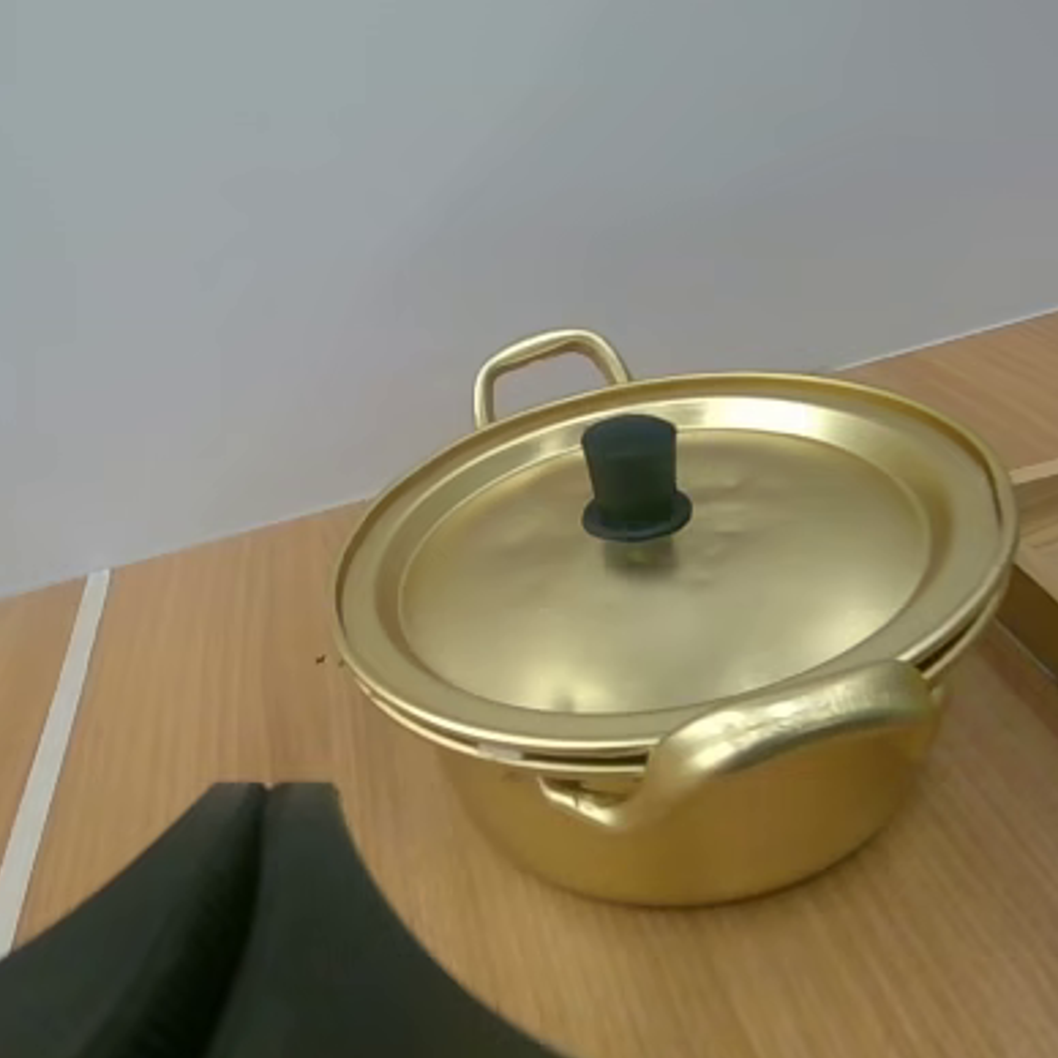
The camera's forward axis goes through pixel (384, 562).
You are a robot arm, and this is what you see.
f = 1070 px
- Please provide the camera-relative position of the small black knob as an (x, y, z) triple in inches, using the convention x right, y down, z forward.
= (2.3, -1.1, 10.1)
